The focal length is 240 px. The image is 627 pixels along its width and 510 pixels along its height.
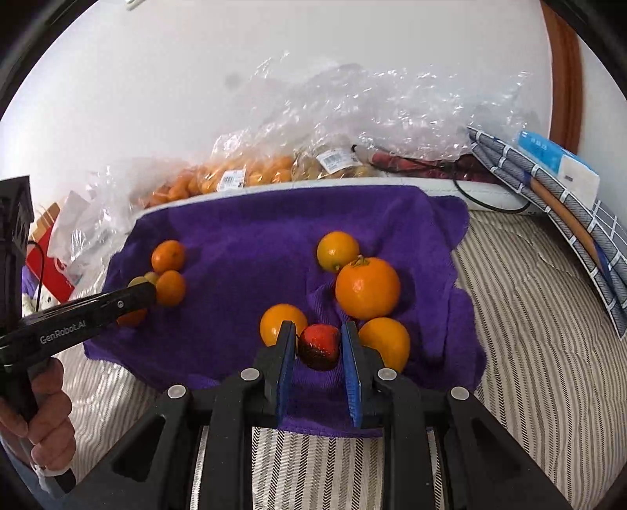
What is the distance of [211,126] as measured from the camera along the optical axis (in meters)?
0.358

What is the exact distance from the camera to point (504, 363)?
0.396 feet

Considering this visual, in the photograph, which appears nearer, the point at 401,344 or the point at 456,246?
the point at 401,344

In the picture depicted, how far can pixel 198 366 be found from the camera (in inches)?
6.07

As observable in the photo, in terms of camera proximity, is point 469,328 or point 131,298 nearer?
point 469,328

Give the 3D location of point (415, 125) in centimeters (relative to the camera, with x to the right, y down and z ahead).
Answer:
(13.4, -19.5, 27.3)

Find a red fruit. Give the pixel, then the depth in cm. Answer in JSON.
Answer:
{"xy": [319, 345], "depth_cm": 10.9}

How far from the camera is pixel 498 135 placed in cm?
27.0

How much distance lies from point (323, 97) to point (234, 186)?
194 millimetres

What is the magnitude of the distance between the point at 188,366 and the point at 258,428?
0.074 meters

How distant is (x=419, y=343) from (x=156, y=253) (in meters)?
0.260

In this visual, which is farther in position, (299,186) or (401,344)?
(299,186)

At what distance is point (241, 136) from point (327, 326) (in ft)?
1.194

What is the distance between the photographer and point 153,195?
314mm

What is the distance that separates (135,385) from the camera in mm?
148

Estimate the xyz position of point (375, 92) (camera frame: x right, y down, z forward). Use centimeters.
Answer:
(8.2, -25.0, 27.5)

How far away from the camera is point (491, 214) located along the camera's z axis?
9.14 inches

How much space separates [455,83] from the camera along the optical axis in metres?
0.242
